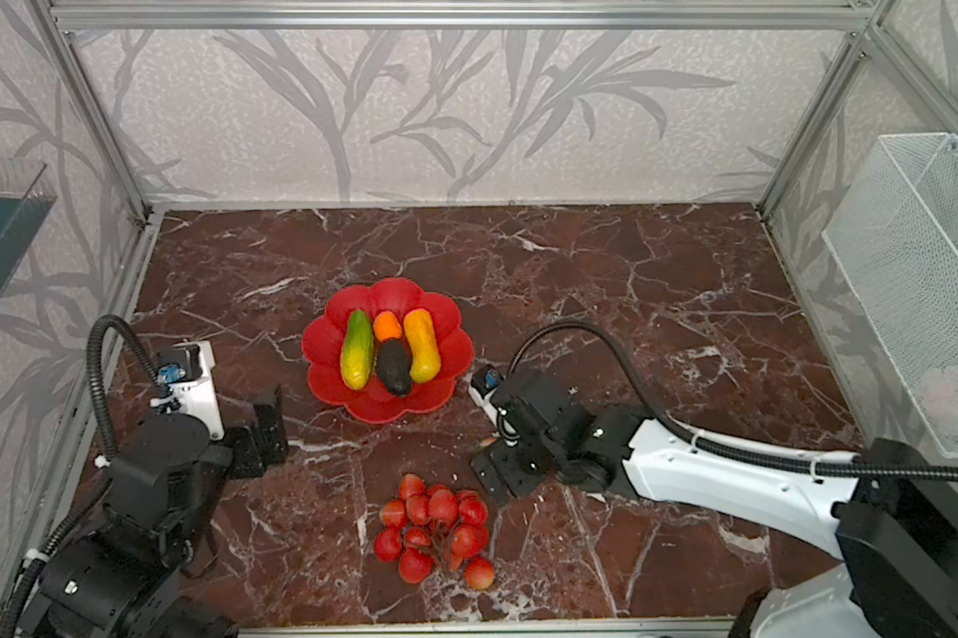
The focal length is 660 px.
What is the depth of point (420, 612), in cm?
80.5
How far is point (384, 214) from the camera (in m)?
1.232
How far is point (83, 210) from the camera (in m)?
1.100
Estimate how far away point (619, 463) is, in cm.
59.3
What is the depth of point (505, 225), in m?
1.217
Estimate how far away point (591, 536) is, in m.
0.864
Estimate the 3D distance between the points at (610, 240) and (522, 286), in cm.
19.9
